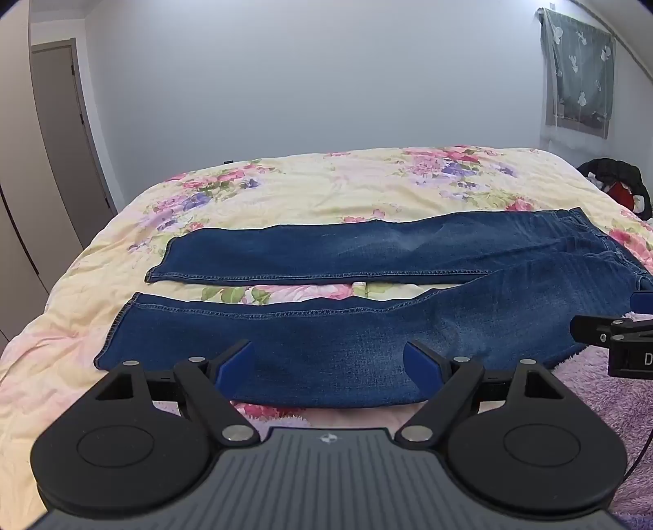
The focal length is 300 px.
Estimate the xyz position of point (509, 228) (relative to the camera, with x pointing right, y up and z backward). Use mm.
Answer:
(389, 94, -558)

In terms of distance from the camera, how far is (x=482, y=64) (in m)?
1.599

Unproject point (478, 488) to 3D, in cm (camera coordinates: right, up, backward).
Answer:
(2.9, -4.1, -4.1)

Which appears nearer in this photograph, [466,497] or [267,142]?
[466,497]

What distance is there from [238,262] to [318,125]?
1.856 m

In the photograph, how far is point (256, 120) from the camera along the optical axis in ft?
6.767

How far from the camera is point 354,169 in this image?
91.1 centimetres

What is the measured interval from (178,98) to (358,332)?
2.521m

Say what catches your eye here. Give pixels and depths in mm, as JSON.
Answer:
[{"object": "dark blue denim pants", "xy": [367, 258], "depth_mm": 519}]

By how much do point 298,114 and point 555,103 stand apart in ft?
6.877

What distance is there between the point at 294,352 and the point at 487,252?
384 millimetres

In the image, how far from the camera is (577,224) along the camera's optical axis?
51.6 centimetres

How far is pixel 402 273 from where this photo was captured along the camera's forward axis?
47.8 cm

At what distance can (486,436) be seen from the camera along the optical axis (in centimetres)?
5.5

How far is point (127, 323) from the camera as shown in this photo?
37.6cm

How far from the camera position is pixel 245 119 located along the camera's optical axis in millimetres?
2062

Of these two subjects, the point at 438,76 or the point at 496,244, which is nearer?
the point at 496,244

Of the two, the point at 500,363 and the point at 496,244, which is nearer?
the point at 500,363
